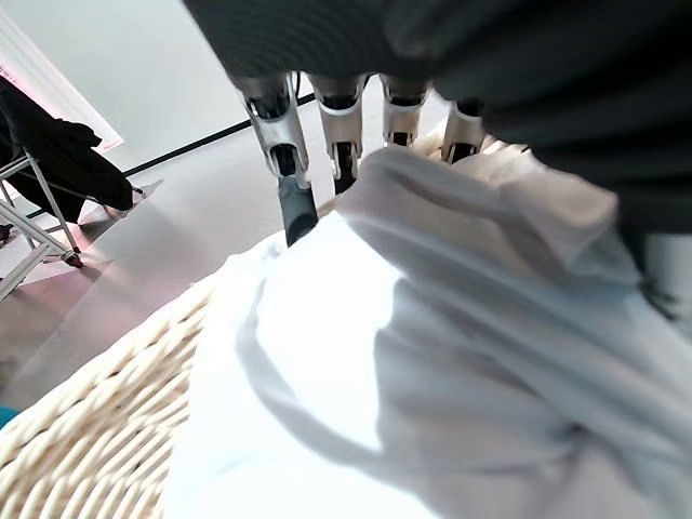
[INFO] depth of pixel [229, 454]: 4 in.
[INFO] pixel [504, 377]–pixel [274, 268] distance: 3 in.
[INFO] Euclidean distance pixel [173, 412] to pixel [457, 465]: 6 in.
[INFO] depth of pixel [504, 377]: 3 in.
